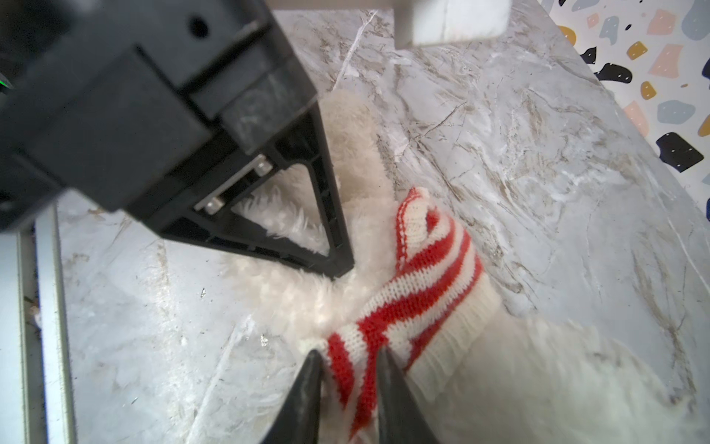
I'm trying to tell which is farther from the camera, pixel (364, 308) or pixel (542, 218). That's pixel (542, 218).
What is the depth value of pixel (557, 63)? It's about 40.3 cm away.
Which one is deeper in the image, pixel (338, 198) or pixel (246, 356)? Farther: pixel (246, 356)
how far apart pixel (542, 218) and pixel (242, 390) Somewhere around 33.1 cm.
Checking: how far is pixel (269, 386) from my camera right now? Approximately 17.4 cm.
